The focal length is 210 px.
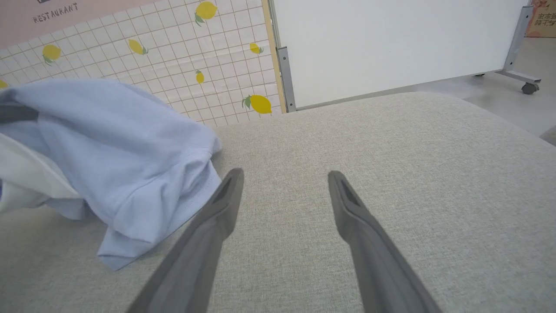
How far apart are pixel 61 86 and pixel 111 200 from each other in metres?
0.112

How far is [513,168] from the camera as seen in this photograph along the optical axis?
0.707 ft

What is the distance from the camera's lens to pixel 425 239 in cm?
17.1

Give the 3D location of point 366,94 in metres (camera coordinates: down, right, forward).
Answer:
(-0.313, 0.453, 1.098)

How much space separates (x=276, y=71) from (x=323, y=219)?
74.3cm

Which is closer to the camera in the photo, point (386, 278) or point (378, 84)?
point (386, 278)

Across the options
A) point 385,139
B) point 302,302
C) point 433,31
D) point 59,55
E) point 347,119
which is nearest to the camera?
point 302,302

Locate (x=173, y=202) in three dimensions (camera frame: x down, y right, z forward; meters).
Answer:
(0.046, -0.102, 0.207)

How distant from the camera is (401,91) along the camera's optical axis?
1.099 meters

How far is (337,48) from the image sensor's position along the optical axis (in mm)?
968

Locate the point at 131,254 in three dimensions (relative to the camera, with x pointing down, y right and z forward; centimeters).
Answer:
(8.9, -13.1, 18.6)

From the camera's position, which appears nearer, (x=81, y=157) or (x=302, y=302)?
(x=302, y=302)

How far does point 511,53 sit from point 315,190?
1.468 m

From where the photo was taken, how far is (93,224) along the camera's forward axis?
0.236 meters

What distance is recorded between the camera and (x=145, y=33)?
2.389 feet

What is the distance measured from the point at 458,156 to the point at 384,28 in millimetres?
930

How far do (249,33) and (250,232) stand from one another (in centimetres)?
75.3

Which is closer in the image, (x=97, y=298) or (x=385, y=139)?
(x=97, y=298)

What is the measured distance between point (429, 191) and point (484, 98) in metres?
1.248

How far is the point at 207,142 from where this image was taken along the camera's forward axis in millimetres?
259

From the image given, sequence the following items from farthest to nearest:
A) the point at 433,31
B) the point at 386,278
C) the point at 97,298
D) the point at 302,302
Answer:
the point at 433,31 > the point at 97,298 > the point at 302,302 > the point at 386,278

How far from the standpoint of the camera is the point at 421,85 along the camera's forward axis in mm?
1100

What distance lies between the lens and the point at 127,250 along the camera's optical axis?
186 millimetres
